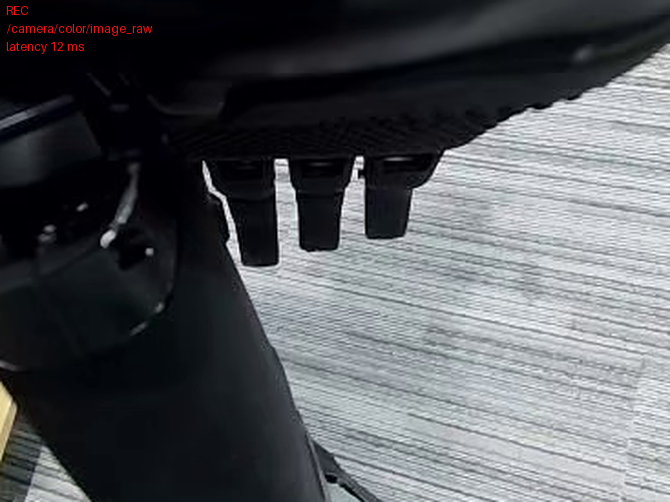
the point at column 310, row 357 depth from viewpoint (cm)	57.8
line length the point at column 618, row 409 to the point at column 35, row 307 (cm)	58.1
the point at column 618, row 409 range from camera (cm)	54.0
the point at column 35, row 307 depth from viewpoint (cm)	5.7
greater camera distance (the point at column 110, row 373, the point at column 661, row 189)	point at column 661, row 189
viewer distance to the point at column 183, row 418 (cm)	7.0
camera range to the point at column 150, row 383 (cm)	6.6
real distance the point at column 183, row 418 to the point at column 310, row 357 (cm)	51.5
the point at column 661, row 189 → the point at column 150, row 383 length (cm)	63.3
